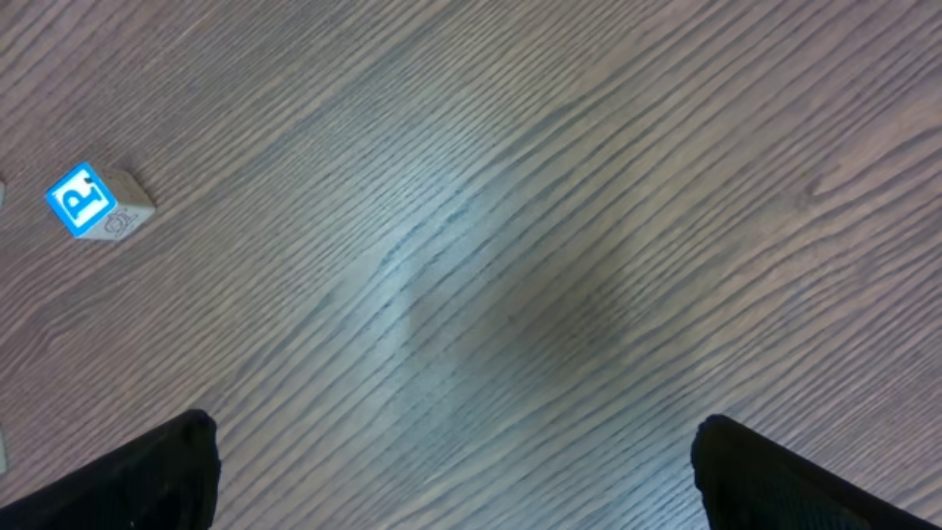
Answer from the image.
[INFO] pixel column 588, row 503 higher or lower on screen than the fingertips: lower
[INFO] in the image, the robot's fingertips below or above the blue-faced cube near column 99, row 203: below
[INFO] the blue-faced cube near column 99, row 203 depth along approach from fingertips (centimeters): 16.6
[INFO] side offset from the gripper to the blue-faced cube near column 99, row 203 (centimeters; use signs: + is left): 19.4
